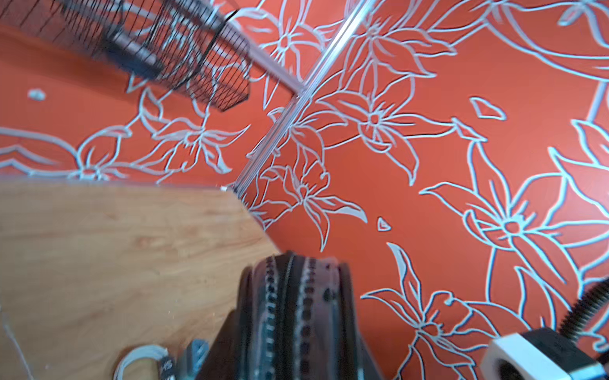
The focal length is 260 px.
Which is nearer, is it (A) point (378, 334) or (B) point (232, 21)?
(B) point (232, 21)

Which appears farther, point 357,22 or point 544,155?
point 357,22

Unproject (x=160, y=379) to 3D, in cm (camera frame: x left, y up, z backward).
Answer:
(19.0, -23.4, -35.2)

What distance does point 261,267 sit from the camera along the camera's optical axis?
0.288ft

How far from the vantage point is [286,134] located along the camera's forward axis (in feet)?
2.918

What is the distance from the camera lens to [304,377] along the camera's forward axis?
64 millimetres

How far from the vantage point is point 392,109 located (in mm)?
741

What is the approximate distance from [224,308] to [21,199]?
36.8 centimetres

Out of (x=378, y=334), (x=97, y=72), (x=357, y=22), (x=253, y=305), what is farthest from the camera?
(x=357, y=22)

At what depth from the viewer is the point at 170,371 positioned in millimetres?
363

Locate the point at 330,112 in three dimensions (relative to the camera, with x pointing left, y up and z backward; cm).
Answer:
(-8.0, 23.2, -82.3)

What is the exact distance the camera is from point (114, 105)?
47.0 cm

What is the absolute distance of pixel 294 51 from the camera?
71.2 cm

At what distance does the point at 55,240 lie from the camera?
0.391 meters

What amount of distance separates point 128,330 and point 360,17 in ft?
2.935

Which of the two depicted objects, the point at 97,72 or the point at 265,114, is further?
the point at 265,114

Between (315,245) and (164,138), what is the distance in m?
0.509

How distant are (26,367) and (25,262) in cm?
13.2

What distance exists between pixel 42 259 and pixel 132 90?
11.60 inches

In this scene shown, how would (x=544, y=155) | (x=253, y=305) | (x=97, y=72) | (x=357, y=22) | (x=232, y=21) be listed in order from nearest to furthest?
(x=253, y=305), (x=97, y=72), (x=232, y=21), (x=544, y=155), (x=357, y=22)

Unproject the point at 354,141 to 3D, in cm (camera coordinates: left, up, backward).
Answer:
(-14.7, 13.7, -78.6)

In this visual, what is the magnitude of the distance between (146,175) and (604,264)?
39.37 inches

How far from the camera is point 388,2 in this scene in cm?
75.5
